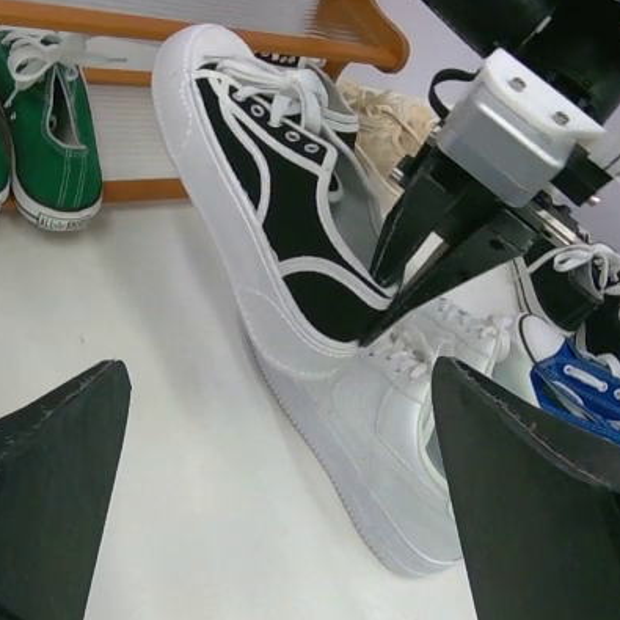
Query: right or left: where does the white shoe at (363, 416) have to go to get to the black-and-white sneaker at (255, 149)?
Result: left
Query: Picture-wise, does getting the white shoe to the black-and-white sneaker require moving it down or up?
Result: up
